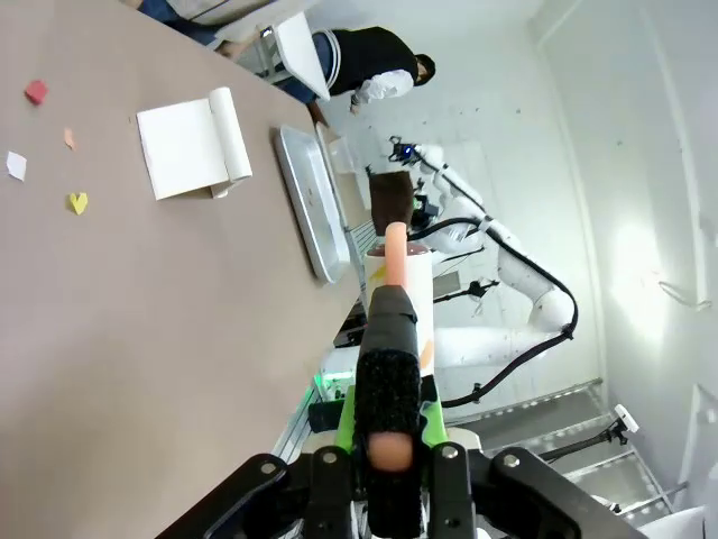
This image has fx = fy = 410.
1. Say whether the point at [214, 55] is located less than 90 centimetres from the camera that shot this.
Yes
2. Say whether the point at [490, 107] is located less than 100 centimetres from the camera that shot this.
No
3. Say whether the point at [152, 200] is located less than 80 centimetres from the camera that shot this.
Yes
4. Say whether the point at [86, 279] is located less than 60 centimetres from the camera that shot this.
Yes
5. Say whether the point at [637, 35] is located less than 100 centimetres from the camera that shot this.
No
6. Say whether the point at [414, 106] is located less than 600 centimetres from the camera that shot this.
Yes
